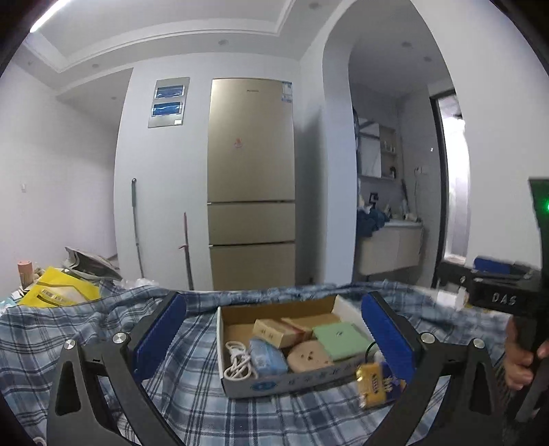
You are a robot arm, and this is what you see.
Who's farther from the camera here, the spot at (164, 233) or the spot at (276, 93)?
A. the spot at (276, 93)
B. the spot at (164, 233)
B. the spot at (164, 233)
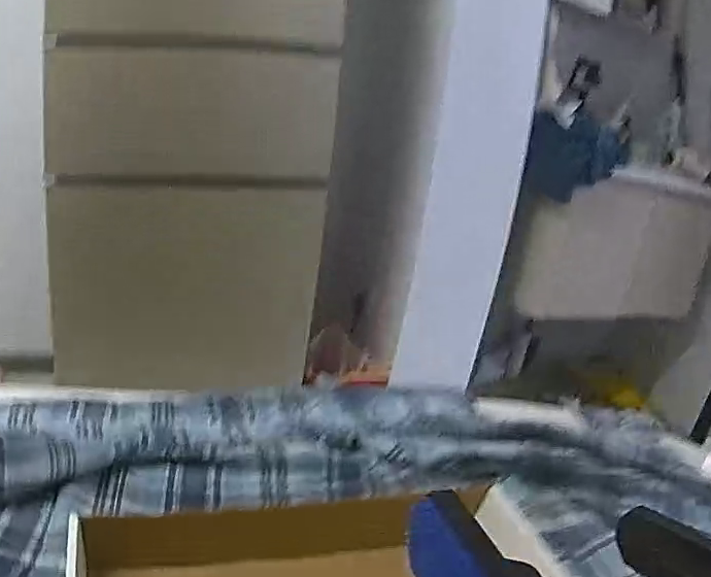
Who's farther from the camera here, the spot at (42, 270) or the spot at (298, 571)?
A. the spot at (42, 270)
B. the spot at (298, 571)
A. the spot at (42, 270)
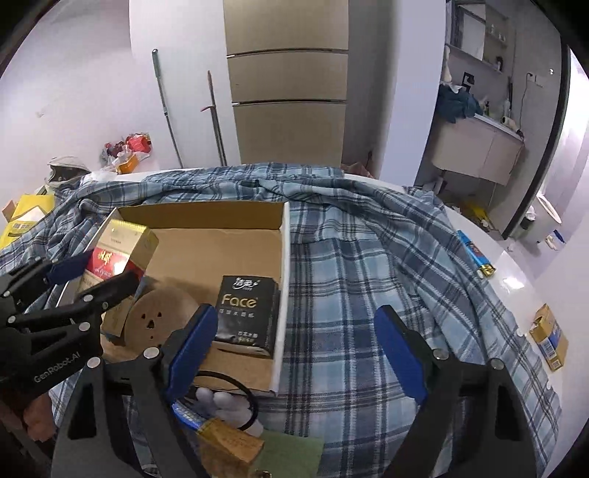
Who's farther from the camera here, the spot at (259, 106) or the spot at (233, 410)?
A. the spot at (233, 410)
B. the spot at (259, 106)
B. the spot at (259, 106)
